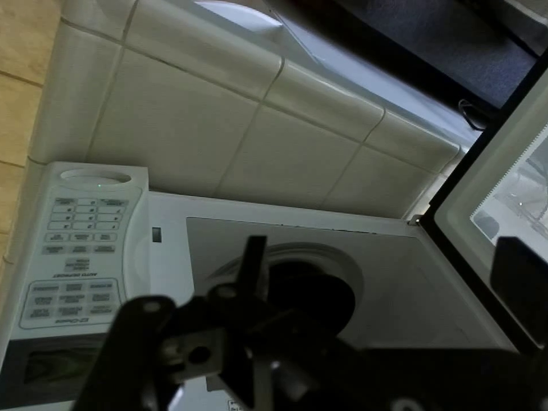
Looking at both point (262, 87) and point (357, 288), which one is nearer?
point (262, 87)

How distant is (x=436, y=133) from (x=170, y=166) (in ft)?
1.194

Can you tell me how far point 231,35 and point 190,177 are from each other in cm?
17.8

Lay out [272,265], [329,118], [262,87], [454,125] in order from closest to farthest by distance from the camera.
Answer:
[262,87]
[329,118]
[272,265]
[454,125]

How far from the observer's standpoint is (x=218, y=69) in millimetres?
449

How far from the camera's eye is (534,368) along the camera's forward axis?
76 millimetres

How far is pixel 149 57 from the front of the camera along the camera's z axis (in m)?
0.427

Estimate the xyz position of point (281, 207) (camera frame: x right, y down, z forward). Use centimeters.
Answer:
(1.0, 0.3, 56.2)

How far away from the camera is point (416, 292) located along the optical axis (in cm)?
62.4

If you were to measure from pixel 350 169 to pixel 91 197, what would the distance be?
1.078 feet

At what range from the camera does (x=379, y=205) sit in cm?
63.5

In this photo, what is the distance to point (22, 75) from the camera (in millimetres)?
1272

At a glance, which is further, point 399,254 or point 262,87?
point 399,254

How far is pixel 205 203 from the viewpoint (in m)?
0.516

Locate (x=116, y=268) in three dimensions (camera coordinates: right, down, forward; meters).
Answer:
(-0.128, 0.051, 0.349)

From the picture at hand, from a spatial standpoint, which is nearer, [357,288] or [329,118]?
[329,118]

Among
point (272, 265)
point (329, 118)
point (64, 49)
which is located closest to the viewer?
point (64, 49)

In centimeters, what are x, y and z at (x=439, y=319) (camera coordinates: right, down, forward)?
(23.4, 16.1, 57.7)

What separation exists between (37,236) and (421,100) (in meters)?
0.768

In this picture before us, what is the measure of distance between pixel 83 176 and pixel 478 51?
0.788 meters

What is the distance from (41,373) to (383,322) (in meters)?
0.534

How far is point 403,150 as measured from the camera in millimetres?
577

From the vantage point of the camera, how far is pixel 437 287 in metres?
0.588
